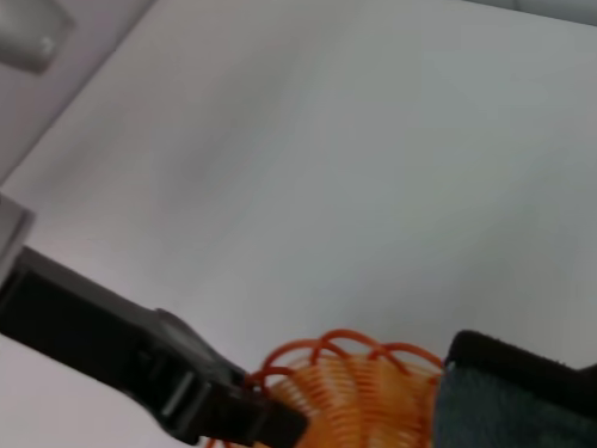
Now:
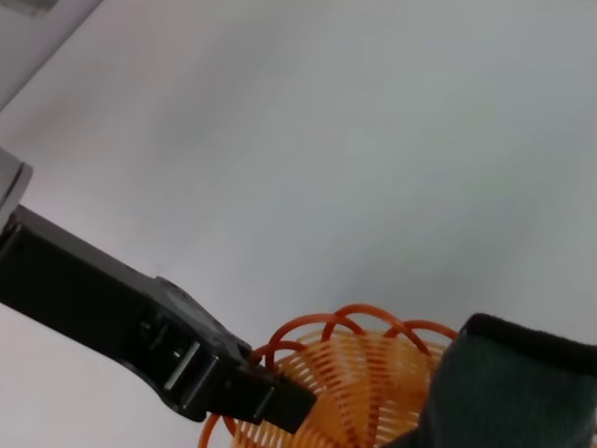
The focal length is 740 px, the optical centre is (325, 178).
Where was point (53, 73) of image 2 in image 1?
[65, 128]
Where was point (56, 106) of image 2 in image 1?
[69, 159]
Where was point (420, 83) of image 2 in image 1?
[411, 113]
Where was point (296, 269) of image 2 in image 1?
[301, 300]
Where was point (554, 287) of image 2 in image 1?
[549, 302]
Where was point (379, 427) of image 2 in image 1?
[371, 447]
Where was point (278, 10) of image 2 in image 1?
[273, 53]
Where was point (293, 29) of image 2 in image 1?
[288, 70]
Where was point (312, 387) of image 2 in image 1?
[305, 410]
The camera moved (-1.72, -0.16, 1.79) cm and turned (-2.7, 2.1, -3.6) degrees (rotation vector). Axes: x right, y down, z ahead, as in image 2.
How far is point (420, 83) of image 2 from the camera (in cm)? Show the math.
Same point in image 1: (411, 113)
Lens distortion: small
Without the rotation = (411, 113) rotated by (2.7, -2.1, 3.6) degrees = (389, 83)
Disparity in x = 389 - 420 = -31 px
Pixels from centre = 389 - 325 = 64 px
Depth = (focal length * move right - pixels from centre * move ahead) / disparity = (740 * (-1.72) - 64 * 1.79) / (-31) = (-1272.8 - 114.56) / (-31) = -1387.36 / (-31) = 44.8 cm
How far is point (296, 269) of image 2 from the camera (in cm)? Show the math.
Same point in image 1: (301, 300)
Lens distortion: small
Without the rotation = (301, 300) rotated by (2.7, -2.1, 3.6) degrees = (268, 262)
Disparity in x = 268 - 296 = -28 px
Pixels from centre = 268 - 325 = -57 px
Depth = (focal length * move right - pixels from centre * move ahead) / disparity = (740 * (-1.72) - (-57) * 1.79) / (-28) = (-1272.8 - (-102.03)) / (-28) = -1170.77 / (-28) = 41.8 cm
